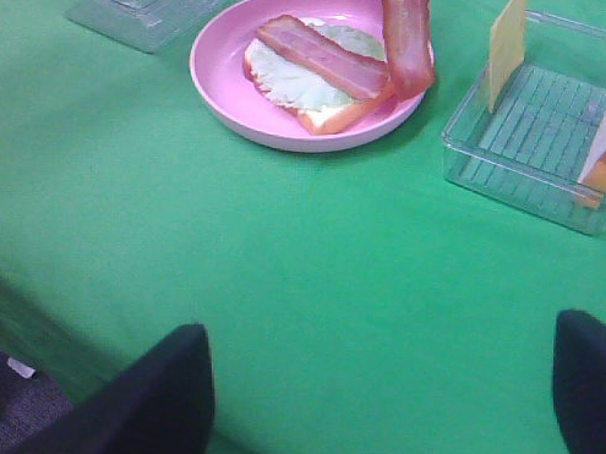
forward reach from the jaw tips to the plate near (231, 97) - 41 centimetres
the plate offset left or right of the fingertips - 11 centimetres to the left
